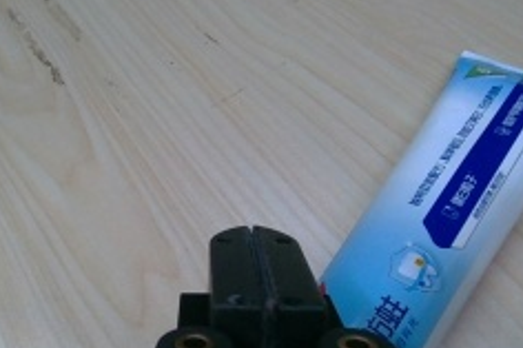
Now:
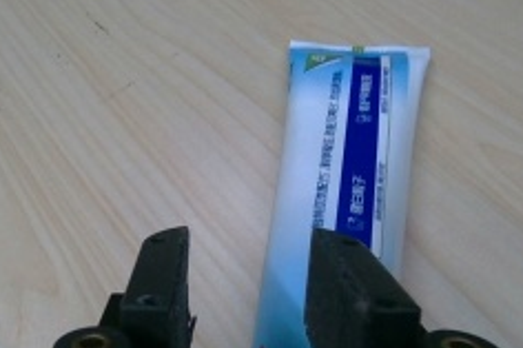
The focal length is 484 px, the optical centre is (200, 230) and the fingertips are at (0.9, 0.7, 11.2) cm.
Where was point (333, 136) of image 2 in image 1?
[465, 137]
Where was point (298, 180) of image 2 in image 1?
[412, 166]
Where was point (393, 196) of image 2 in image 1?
[505, 202]
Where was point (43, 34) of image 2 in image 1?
[156, 44]
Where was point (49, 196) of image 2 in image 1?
[168, 188]
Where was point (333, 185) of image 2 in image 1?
[445, 176]
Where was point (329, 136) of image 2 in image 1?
[460, 136]
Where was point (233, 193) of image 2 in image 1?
[345, 191]
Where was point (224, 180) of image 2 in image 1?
[335, 179]
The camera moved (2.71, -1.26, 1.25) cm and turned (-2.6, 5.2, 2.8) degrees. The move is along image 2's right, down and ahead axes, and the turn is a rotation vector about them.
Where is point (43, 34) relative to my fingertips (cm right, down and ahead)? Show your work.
Same point in image 1: (156, 44)
Lens distortion: small
Corrected for the turn = (156, 44) rotated by (2.6, -5.2, -2.8) degrees = (100, 19)
Disparity in x = 100 − 43 = 57 px
Pixels from centre = 100 − 200 = -100 px
Depth = (focal length × move right − pixels from centre × move ahead) / disparity = (484 × 2.71 − (-100) × 1.25) / 57 = (1311.64 − (-125)) / 57 = 1436.64 / 57 = 25.2 cm
Right of the camera = (x − centre x) × depth / focal length = (43 − 200) × 25.2 / 484 = -8.2 cm
Down from the camera = (y − centre y) × depth / focal length = (34 − 230) × 25.2 / 484 = -10.2 cm
Offset = (right, down, depth) − fingertips = (-8.2, -10.2, 25.2) − (0.9, 0.7, 11.2) = (-9.1, -10.9, 14.0) cm
Is that point where the fingertips would close? no
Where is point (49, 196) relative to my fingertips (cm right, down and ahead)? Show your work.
Same point in image 1: (168, 188)
Lens distortion: small
Corrected for the turn = (168, 188) rotated by (2.6, -5.2, -2.8) degrees = (121, 168)
Disparity in x = 121 − 49 = 72 px
Pixels from centre = 121 − 200 = -79 px
Depth = (focal length × move right − pixels from centre × move ahead) / disparity = (484 × 2.71 − (-79) × 1.25) / 72 = (1311.64 − (-98.75)) / 72 = 1410.39 / 72 = 19.6 cm
Right of the camera = (x − centre x) × depth / focal length = (49 − 200) × 19.6 / 484 = -6.1 cm
Down from the camera = (y − centre y) × depth / focal length = (196 − 230) × 19.6 / 484 = -1.4 cm
Offset = (right, down, depth) − fingertips = (-6.1, -1.4, 19.6) − (0.9, 0.7, 11.2) = (-7.0, -2.1, 8.4) cm
Is that point where the fingertips would close? no
